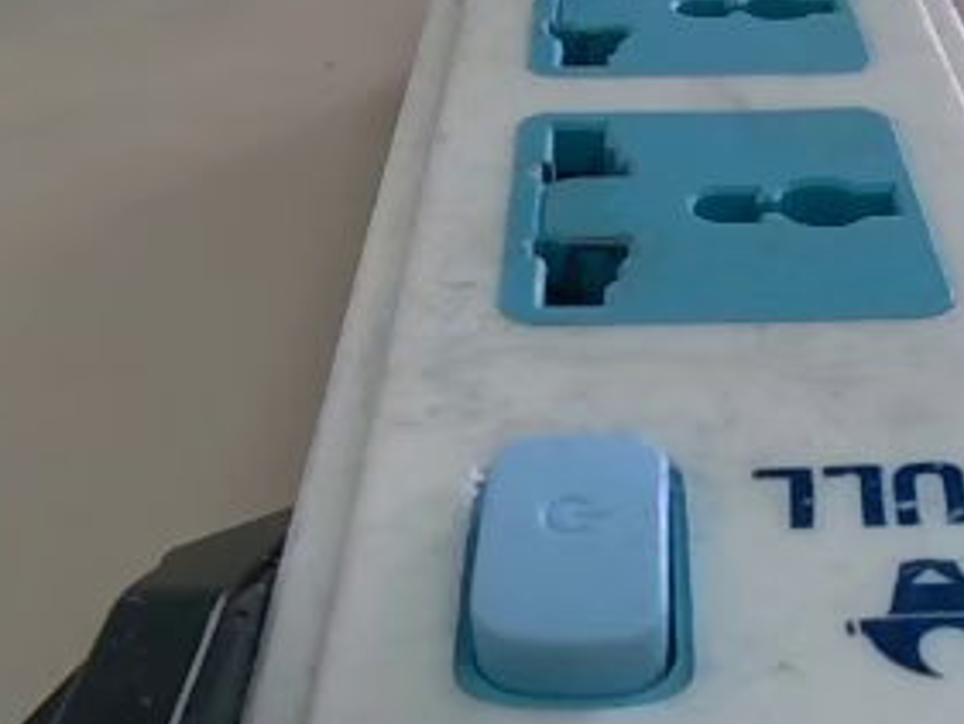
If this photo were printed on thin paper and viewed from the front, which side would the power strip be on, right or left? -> right
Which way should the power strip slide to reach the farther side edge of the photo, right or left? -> left
